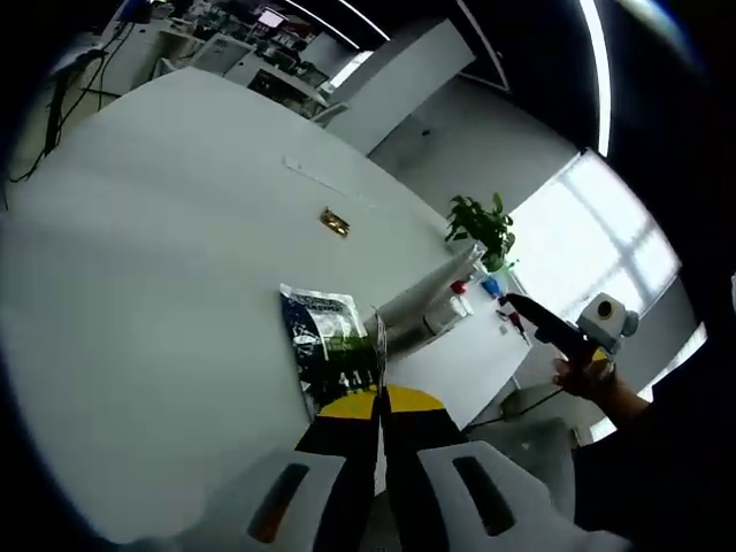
Depth estimate for point (384,190), please. A rough figure will do. Answer: 0.9m
Answer this for the image: point (477,162) closer to the camera than the sachet located at (329,343)? (yes/no) Answer: No
camera distance: point (542,381) less than point (455,112)? (yes/no) Answer: Yes
What is the depth value of point (431,182)? A rough figure will do. Answer: 3.0m
Give the depth of point (319,184) relative to the camera. A rough figure will do. Answer: 0.5m
